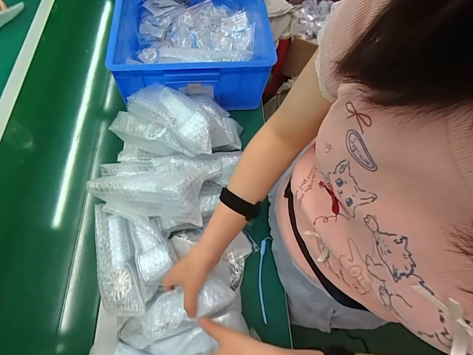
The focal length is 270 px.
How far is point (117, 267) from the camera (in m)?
0.461
